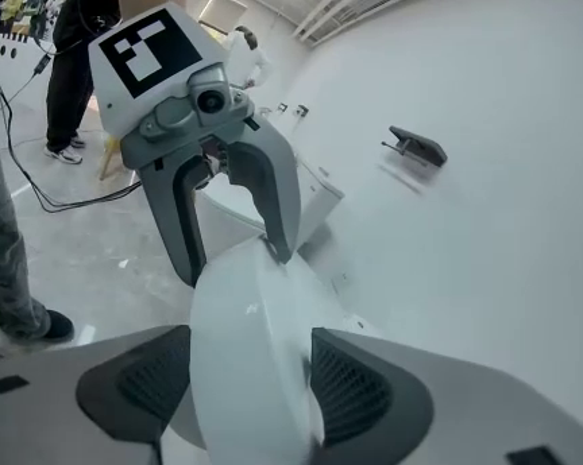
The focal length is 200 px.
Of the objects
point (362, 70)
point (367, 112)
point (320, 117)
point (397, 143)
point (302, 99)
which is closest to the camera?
point (397, 143)

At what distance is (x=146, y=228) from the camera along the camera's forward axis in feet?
3.164

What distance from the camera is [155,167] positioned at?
116 millimetres

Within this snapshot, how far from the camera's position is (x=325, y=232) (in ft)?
3.748

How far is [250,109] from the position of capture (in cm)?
13.0

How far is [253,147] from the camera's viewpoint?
137 mm

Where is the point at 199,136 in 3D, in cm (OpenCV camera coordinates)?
(-6.2, -6.7, 12.2)

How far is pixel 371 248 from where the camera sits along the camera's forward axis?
860mm

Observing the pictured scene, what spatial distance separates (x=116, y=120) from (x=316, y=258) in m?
1.085

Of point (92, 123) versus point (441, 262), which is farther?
point (92, 123)

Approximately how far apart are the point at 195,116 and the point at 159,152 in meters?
0.035

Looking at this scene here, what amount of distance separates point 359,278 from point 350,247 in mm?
167

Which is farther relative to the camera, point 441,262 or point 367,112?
point 367,112

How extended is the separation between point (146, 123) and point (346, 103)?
1.854 m

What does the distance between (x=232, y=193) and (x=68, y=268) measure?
0.834 metres

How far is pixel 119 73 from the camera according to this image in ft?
0.249

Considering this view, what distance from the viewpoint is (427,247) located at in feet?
2.199

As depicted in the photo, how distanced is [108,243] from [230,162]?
3.301 feet

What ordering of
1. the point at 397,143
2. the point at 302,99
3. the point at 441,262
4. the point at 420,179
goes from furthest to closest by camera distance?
the point at 302,99 → the point at 397,143 → the point at 420,179 → the point at 441,262

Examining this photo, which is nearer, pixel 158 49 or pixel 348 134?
pixel 158 49

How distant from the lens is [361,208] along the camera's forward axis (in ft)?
3.296

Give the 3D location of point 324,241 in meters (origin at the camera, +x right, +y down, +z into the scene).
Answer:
(0.182, 0.052, 1.122)

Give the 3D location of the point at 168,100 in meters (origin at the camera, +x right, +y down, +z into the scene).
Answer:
(-0.077, -0.088, 0.102)
